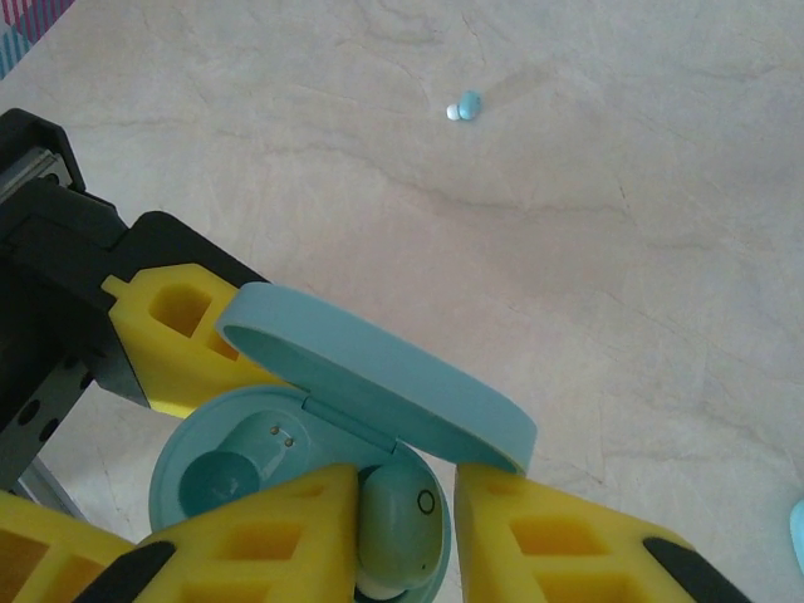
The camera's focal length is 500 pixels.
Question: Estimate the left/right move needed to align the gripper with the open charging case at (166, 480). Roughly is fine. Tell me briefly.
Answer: About 44 mm to the left, I think.

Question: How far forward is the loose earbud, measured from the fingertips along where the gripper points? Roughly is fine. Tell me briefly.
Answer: About 332 mm, forward only.

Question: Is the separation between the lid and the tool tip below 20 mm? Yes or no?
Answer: no

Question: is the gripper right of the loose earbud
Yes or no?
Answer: no

